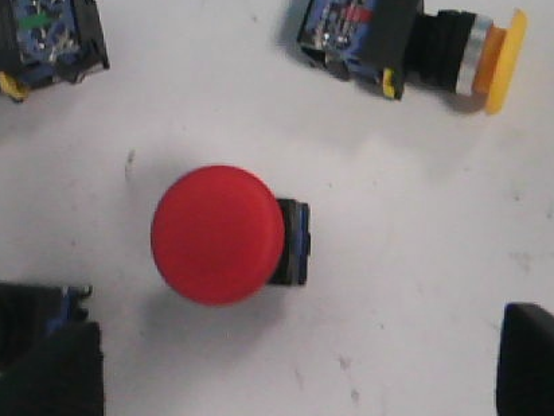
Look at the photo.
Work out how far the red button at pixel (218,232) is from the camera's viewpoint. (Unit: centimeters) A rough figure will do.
Depth: 19 cm.
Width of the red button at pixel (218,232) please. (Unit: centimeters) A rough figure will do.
Around 4 cm across.
